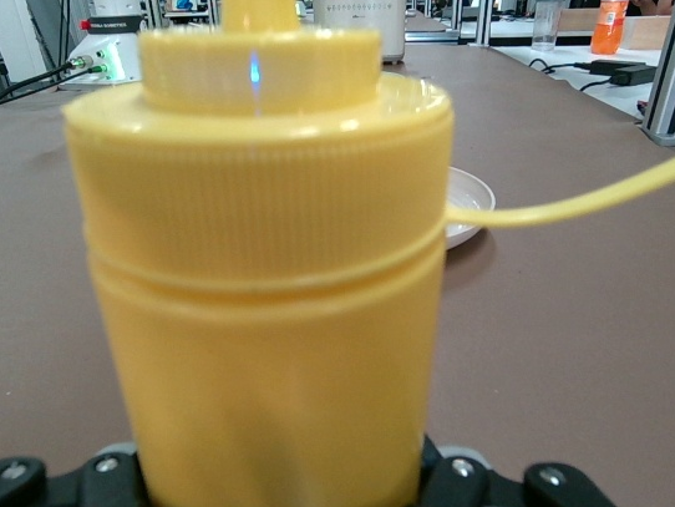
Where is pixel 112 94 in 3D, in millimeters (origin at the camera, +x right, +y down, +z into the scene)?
(-33, -24, 70)

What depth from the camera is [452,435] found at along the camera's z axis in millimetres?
224

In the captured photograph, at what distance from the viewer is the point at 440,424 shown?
0.754ft

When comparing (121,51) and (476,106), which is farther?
(121,51)

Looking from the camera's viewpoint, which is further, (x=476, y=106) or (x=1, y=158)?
(x=476, y=106)

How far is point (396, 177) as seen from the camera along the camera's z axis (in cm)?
6.4

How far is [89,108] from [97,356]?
0.838 ft

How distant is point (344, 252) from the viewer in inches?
2.54

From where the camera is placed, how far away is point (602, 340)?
27.8 cm

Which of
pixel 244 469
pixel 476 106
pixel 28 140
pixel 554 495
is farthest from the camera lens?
pixel 476 106

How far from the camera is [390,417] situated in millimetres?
82

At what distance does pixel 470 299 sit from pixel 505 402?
0.089 metres

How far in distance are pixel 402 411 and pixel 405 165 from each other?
0.143 ft

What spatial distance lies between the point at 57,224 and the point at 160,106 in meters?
0.450

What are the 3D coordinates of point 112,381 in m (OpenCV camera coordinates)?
(-0.123, 0.070, 0.263)

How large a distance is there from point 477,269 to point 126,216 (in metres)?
0.317

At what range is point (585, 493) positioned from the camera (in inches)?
3.90

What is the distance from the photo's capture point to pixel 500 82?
1005mm

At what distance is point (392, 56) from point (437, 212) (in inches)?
55.58

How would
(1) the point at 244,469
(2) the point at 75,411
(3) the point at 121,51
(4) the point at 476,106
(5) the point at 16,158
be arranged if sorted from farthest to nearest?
1. (3) the point at 121,51
2. (4) the point at 476,106
3. (5) the point at 16,158
4. (2) the point at 75,411
5. (1) the point at 244,469

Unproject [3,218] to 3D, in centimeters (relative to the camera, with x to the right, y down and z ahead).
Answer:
(-32.5, -3.4, 46.1)

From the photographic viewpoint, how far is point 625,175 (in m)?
0.520

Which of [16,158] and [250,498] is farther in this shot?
[16,158]
